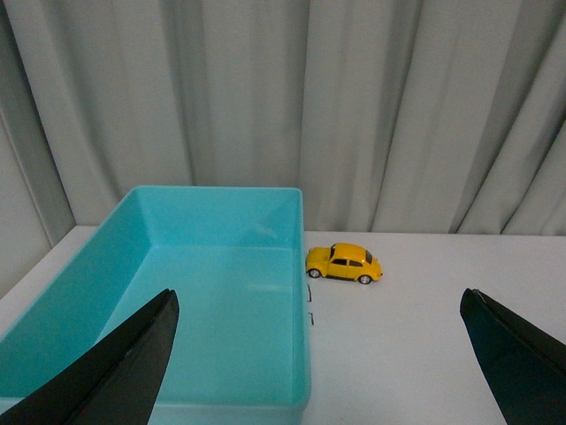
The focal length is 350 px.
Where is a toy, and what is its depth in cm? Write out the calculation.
Position in the image: (348, 261)
Edge pixels: (342, 278), (347, 243)
Size in the image = sqrt((347 - 342)**2 + (278 - 243)**2) = 35 px
Real size ~ 4.8 cm
Distance = focal length * real size / size in the image = 350 * 4.8 / 35 = 48.0 cm
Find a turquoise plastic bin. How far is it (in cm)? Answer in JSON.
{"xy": [221, 245], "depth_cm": 55.0}
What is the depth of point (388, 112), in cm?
48.4
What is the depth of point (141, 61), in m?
0.442
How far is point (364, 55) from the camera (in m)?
0.435
